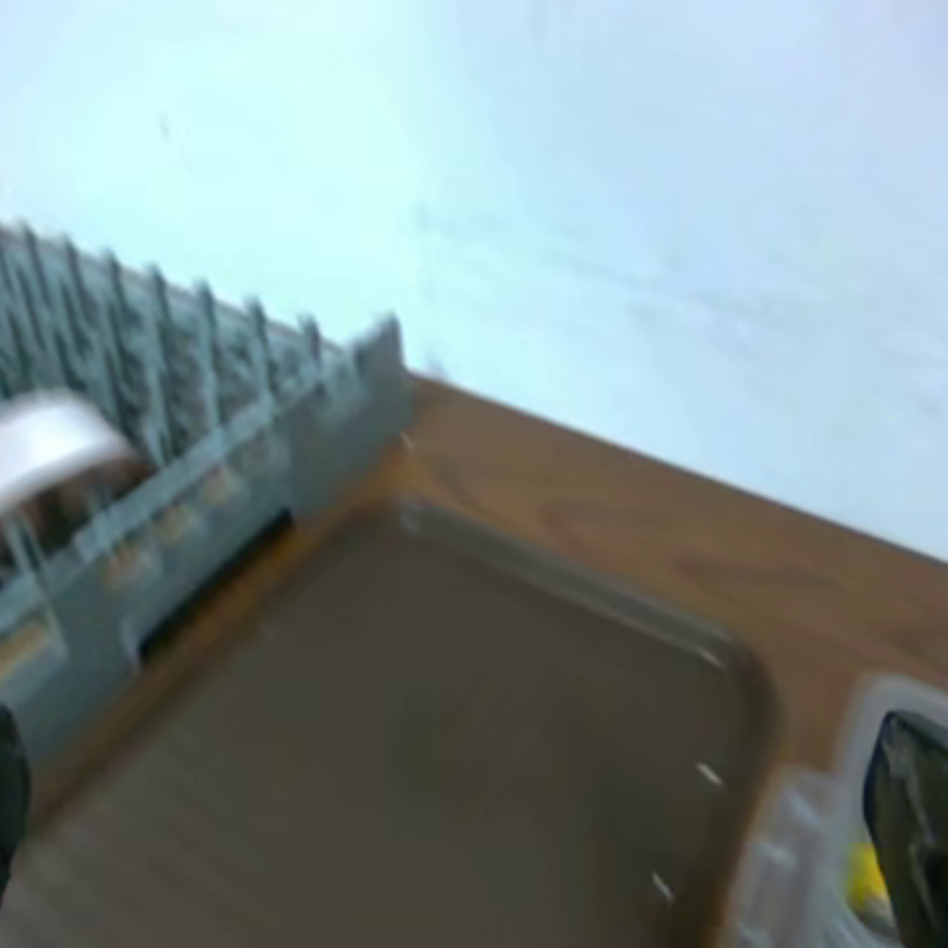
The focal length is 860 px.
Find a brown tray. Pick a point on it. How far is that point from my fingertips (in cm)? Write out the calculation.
Where the fingertips would meet: at (432, 784), depth ≈ 9.5 cm
Brown tray: at (456, 762), depth ≈ 45.1 cm
Forward = object depth − fingertip depth = 45.1 − 9.5 = 35.6 cm
Right of the fingertips ≈ 1.2 cm
Down from the fingertips ≈ 11.9 cm
Distance = √(forward² + right² + down²) = √(35.6² + 1.2² + 11.9²) = 37.6 cm
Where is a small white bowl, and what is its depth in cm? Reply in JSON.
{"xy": [40, 443], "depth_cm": 46.5}
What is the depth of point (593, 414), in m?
0.670
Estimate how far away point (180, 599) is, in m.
0.505
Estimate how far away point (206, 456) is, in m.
0.493
